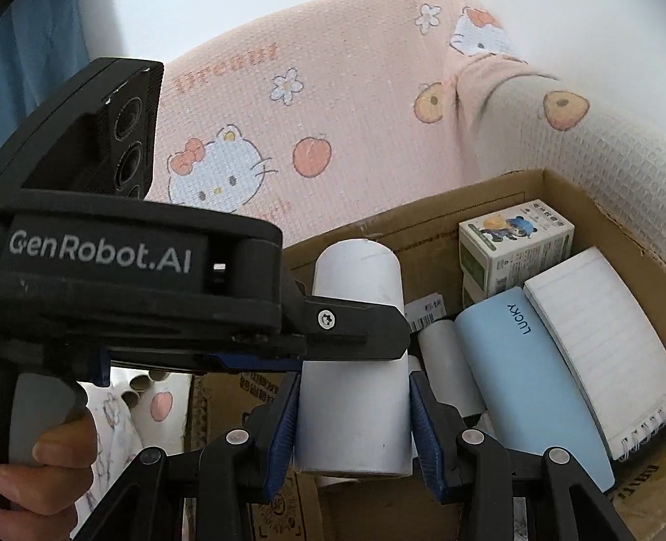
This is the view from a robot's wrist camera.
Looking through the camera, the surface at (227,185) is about 0.508 m away.
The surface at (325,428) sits 0.094 m from the camera.
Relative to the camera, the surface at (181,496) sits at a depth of 0.061 m.
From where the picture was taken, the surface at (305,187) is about 0.509 m away.
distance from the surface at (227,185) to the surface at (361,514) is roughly 0.527 m
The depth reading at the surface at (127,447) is 0.306 m.
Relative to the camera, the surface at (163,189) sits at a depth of 0.487 m.
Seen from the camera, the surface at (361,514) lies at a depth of 0.208 m.
